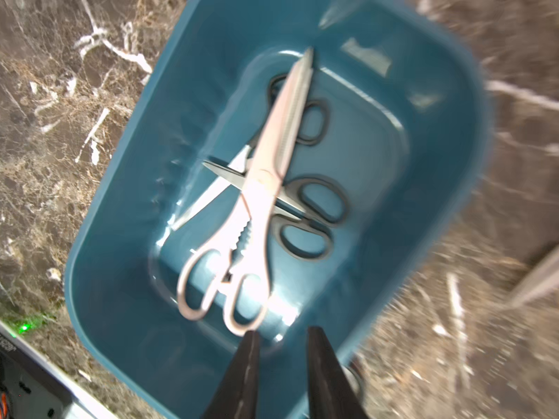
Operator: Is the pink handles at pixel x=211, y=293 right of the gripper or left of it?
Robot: Left.
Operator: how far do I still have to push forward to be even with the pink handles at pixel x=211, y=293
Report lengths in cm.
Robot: Roughly 7.7 centimeters ahead of the tips.
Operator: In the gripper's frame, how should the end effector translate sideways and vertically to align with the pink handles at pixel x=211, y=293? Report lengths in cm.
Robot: You'd move 5.5 centimeters left and 5.2 centimeters down.
